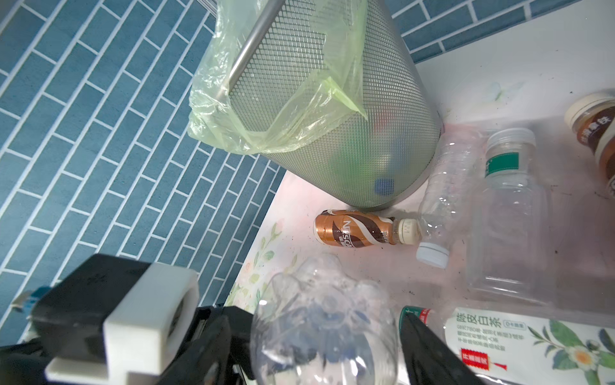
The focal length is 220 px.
Teleop check — nudging the hand 40cm forward, would it still be short of the brown bottle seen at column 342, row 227? (Y/N)
=> N
Must the end effector translate rightward to align with the brown bottle? (Y/N)
=> Y
